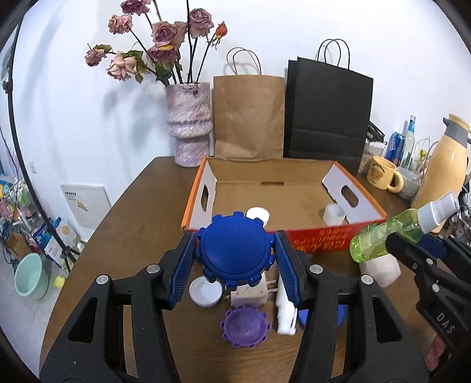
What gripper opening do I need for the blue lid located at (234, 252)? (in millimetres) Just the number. 50
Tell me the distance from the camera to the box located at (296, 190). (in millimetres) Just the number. 418
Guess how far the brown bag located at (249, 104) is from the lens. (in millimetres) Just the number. 465
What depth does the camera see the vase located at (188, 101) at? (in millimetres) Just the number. 406
